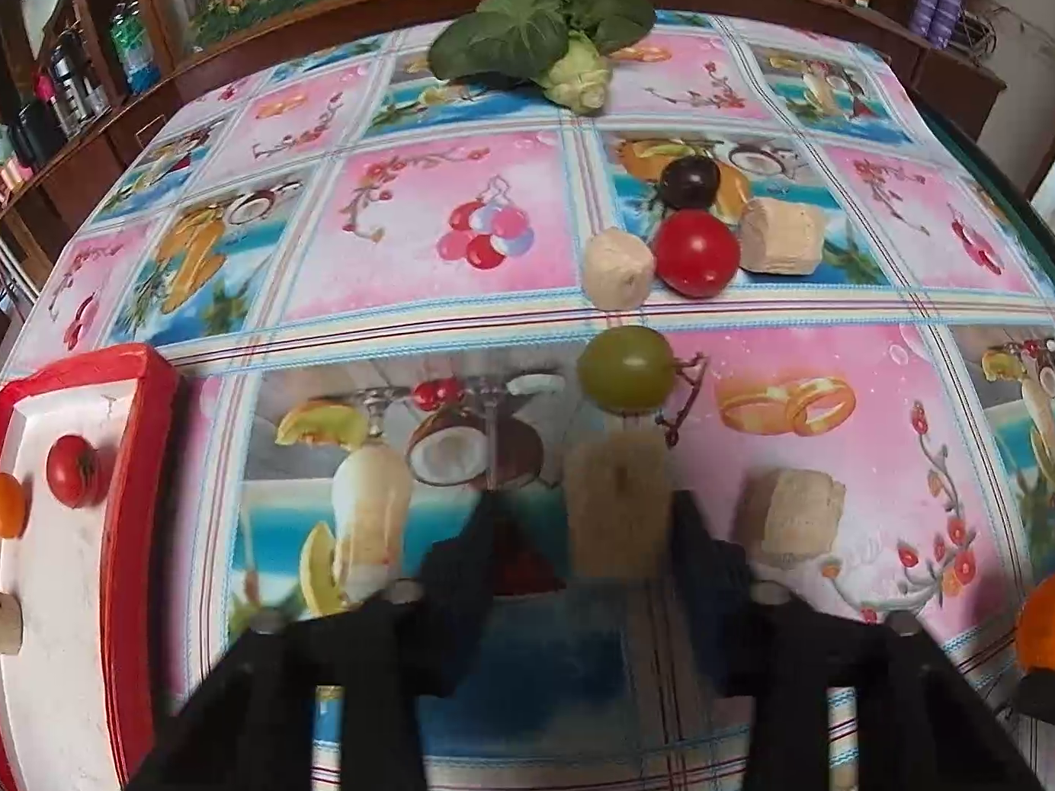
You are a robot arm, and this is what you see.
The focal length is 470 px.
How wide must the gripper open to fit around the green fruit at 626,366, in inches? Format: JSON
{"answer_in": 1.1}

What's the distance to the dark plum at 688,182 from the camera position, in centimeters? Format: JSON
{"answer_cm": 17.8}

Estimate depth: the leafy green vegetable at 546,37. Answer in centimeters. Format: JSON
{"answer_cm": 21.1}

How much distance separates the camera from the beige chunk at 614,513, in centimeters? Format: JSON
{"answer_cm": 10.7}

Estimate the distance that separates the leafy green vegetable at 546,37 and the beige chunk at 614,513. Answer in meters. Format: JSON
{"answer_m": 0.249}

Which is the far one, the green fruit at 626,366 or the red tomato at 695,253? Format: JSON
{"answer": "red tomato"}

